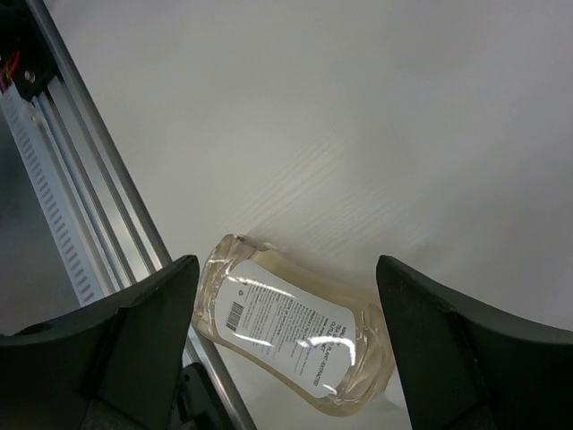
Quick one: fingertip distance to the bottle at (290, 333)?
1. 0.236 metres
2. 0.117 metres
2. 0.117 metres
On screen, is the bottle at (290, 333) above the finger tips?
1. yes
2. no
2. no
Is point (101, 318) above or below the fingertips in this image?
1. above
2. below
2. below
